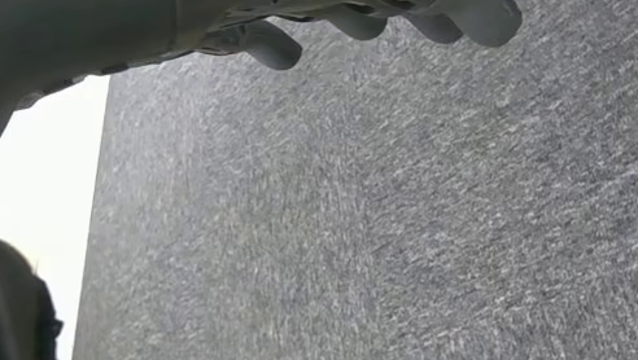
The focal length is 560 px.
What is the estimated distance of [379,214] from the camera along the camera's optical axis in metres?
0.755

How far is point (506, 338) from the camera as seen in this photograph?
561mm

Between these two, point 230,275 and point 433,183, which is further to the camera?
point 230,275

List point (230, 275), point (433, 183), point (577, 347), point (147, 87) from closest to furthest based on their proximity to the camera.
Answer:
point (577, 347), point (433, 183), point (230, 275), point (147, 87)

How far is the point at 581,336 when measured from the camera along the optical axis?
50.3 cm

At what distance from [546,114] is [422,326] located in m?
0.282

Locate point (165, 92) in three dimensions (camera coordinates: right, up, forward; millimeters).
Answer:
(-380, 216, 1475)

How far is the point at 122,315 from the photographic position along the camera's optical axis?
1.318 meters

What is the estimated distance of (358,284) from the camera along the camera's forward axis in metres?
0.743

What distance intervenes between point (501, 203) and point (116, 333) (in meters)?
1.022

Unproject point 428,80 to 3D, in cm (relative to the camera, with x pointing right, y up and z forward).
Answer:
(15.0, 13.4, 76.6)

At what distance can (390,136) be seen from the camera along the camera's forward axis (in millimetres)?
786

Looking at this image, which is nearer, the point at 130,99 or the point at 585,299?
the point at 585,299

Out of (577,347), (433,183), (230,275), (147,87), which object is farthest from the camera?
(147,87)

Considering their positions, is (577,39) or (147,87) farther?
(147,87)

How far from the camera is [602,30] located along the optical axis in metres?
0.590

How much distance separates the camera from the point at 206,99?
1.270 m

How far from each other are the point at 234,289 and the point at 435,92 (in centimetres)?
48.5

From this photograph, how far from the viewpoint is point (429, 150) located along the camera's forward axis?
0.723m

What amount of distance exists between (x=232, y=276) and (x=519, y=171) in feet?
1.825

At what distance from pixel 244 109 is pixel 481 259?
0.645 metres

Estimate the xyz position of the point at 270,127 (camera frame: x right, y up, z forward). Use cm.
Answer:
(-8.4, 9.2, 103.0)

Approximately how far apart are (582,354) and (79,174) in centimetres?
164.4
